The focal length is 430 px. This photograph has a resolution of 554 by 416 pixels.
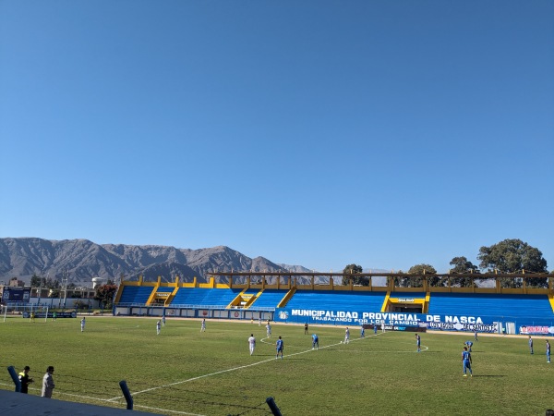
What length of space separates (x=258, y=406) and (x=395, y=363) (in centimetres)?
1649

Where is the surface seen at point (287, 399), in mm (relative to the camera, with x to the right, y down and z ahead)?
(459, 8281, 18750)

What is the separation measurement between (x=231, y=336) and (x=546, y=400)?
35.4 m

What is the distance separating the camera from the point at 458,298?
79188 mm

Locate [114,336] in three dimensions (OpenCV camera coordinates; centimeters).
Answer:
(-1761, 1390, 4716)

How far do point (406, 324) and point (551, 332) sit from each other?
20089 mm

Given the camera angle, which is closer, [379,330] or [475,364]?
[475,364]

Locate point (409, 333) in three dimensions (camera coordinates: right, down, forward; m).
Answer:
(19.42, 18.34, 63.59)

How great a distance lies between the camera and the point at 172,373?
2458 centimetres

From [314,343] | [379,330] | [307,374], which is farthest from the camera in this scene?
[379,330]

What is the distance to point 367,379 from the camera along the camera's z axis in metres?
24.1

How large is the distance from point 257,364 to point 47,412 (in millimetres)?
25344

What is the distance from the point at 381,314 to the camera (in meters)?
72.8

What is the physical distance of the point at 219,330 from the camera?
193ft

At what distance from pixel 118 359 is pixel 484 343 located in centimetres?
4053

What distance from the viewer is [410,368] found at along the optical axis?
28.7 metres

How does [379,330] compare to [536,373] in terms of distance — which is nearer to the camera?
[536,373]

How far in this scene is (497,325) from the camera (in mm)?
65250

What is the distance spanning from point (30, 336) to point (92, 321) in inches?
1194

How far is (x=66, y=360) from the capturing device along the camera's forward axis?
28.0 meters

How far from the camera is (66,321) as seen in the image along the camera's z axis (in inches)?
2763

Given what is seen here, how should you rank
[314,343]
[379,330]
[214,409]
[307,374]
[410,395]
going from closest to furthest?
[214,409], [410,395], [307,374], [314,343], [379,330]

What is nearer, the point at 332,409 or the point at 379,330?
the point at 332,409
